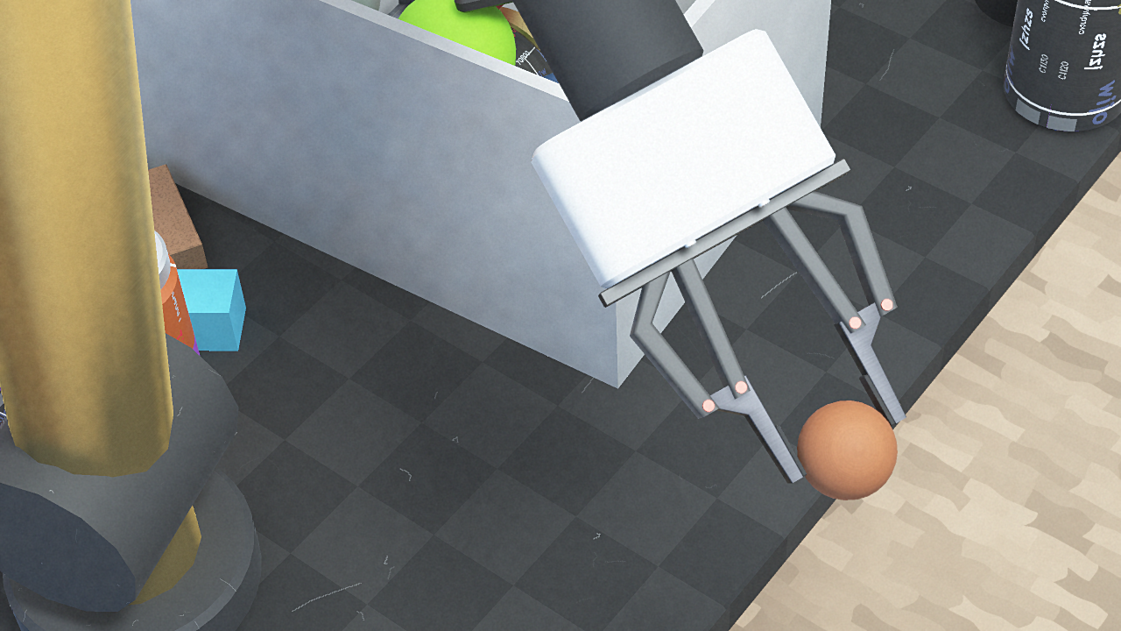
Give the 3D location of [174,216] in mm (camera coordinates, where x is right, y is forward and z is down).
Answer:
(-244, 1267, -62)

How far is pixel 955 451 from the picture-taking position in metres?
2.208

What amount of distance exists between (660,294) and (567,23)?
0.113 m

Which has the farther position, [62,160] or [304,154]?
[304,154]

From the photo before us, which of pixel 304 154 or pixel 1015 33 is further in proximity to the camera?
pixel 1015 33

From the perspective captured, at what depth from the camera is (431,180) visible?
1154 millimetres

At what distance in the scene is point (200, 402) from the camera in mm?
1023

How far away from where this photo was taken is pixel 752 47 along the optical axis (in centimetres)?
79.5

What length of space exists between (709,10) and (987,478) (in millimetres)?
1215

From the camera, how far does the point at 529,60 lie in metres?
1.266

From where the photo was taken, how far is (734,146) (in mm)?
790

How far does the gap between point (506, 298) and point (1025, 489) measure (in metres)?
1.134

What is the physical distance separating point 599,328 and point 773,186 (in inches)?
14.94

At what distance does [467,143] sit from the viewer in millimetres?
1110

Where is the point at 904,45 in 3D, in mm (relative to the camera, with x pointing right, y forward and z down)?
(238, 1383, -187)

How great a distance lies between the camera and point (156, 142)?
4.258 feet

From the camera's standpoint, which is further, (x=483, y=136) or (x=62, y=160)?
(x=483, y=136)
